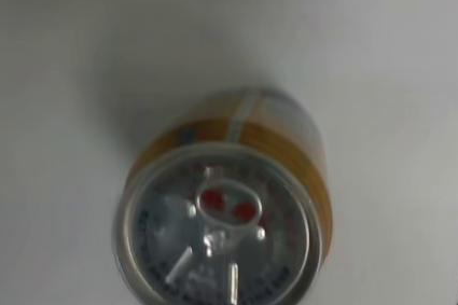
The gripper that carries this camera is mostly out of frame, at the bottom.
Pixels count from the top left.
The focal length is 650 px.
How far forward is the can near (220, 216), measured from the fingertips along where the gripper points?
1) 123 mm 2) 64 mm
2) 64 mm
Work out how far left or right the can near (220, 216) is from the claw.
Right: 5 mm
